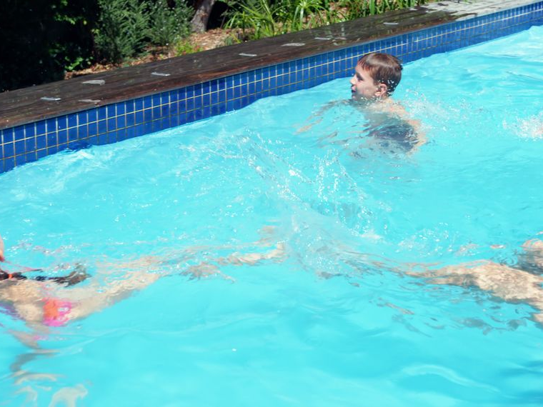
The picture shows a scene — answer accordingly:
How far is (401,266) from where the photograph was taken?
4.26m

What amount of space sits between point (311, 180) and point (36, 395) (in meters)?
2.71

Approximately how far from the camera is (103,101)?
6.07 meters

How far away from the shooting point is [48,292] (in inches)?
142

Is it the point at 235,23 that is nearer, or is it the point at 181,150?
the point at 181,150

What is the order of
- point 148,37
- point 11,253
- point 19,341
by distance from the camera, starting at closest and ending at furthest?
point 19,341
point 11,253
point 148,37

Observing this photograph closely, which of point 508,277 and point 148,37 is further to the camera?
point 148,37

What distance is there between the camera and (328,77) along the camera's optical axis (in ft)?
26.0

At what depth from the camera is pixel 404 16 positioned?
9.34 metres

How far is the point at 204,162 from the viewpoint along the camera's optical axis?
5920mm

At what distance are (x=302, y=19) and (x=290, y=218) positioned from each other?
18.6 feet

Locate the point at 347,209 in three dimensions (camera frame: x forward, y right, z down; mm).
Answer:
(5061, 497, 40)

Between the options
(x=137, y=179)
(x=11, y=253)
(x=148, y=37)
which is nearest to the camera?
(x=11, y=253)

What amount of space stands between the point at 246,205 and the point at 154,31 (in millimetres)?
5841

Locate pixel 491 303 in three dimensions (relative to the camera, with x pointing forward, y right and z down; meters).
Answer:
(3.79, 1.08, 0.49)

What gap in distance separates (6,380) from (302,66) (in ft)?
16.2

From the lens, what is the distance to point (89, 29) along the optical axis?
9688 millimetres

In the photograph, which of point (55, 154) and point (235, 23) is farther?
point (235, 23)

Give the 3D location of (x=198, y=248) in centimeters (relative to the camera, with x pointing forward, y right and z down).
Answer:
(456, -43, 27)

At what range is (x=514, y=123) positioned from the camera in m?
6.81

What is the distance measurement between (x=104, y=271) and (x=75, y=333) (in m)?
0.54

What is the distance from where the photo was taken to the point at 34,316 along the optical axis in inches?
141

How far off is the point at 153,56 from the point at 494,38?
443 centimetres
